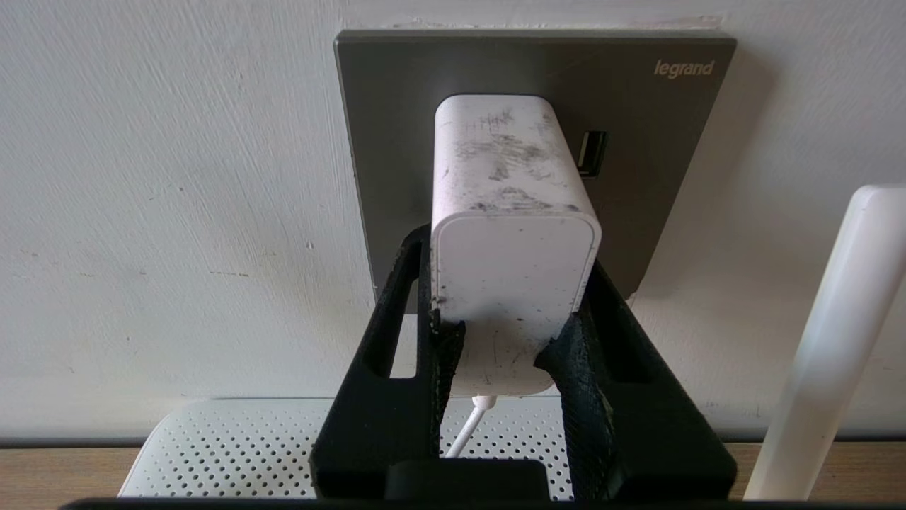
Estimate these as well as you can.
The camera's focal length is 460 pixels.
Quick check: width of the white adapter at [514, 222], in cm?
Probably around 3.0 cm.

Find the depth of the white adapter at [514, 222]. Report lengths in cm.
The white adapter at [514, 222] sits about 8.1 cm away.

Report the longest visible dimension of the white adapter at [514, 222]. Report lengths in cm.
About 7.2 cm.

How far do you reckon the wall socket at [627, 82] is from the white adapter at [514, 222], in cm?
roughly 4.9 cm

